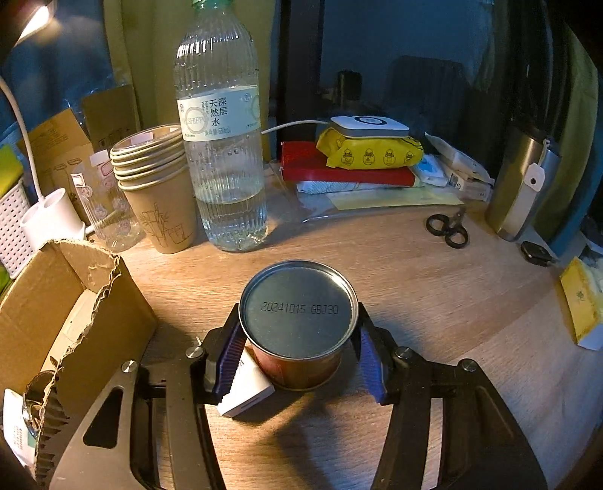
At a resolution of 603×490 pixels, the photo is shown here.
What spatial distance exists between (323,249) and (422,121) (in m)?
0.460

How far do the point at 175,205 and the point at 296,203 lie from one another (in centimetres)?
14.3

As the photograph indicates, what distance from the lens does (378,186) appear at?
29.2 cm

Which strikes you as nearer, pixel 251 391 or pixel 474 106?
pixel 251 391

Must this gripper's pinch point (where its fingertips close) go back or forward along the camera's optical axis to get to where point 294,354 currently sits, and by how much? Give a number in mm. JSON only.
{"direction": "back", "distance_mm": 41}

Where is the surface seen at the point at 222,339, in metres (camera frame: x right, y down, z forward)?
(-0.031, 0.038, 0.086)

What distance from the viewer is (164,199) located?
0.168 m

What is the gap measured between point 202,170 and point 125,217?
0.117 meters

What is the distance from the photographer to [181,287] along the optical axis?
0.179 meters

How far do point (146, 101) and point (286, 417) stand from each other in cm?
41.5

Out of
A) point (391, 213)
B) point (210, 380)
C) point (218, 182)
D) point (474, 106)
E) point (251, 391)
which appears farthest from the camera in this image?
point (474, 106)

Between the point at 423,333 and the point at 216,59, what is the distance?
0.794ft

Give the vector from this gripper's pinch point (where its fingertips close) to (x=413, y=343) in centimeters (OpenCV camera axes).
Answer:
(8.4, 3.5, 1.6)

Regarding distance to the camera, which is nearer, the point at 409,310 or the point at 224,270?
the point at 409,310

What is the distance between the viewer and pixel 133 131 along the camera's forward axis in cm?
25.7

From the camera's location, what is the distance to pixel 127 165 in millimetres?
134

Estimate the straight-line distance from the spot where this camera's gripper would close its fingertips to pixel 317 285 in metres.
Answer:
0.026

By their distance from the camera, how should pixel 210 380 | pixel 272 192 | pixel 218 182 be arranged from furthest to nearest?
pixel 272 192 → pixel 218 182 → pixel 210 380

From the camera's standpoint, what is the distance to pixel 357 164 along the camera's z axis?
0.266 meters

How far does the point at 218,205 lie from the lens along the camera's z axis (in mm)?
183

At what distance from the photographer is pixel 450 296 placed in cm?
17.5

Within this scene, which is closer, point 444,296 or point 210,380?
point 210,380

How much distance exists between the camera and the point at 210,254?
8.27 inches

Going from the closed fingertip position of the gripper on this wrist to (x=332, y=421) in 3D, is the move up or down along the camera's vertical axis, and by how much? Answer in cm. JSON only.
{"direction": "down", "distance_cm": 6.8}

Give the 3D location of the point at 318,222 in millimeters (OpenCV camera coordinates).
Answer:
(22, -25, 249)

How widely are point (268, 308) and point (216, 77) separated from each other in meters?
0.141

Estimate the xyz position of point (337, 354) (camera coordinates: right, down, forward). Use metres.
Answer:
(0.017, 0.048, 0.095)
